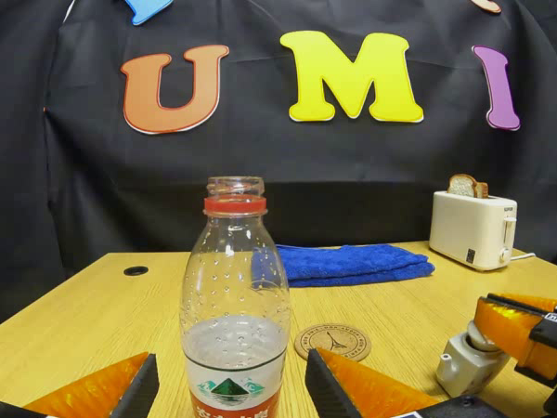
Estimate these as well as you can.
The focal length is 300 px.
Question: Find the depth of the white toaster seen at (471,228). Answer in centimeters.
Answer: roughly 50.3 centimeters

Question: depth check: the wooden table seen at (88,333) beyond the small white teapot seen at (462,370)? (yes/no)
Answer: yes

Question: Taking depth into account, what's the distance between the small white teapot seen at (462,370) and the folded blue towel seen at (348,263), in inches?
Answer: roughly 12.4 inches

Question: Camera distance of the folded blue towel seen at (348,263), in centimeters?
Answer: roughly 48.0 centimeters

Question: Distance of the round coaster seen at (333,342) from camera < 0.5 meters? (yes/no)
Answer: yes

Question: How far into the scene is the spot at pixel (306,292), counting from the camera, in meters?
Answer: roughly 0.433 meters

